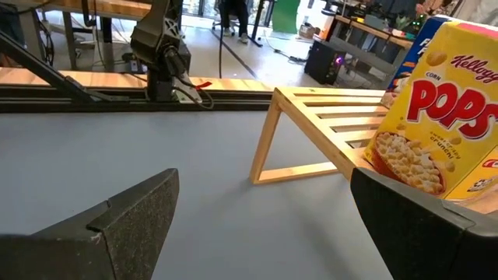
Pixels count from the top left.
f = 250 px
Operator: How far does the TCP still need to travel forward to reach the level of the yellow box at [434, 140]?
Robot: 0.07 m
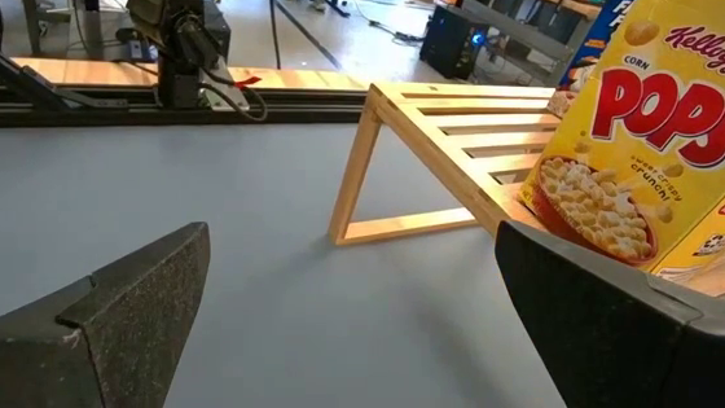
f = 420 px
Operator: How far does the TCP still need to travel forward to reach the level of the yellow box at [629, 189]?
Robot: 0.07 m
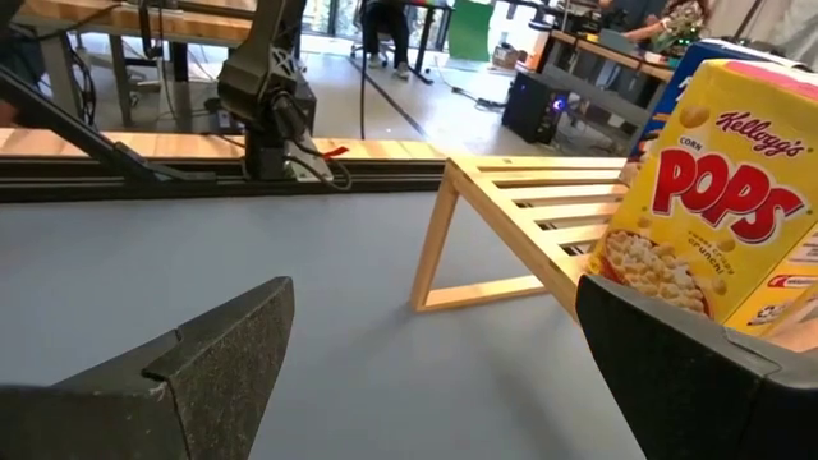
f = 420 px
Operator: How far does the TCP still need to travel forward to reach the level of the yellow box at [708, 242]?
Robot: 0.07 m
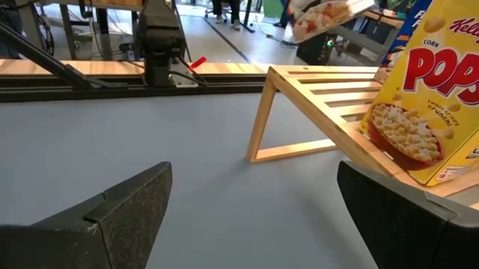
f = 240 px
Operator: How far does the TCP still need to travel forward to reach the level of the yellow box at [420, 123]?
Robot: 0.07 m
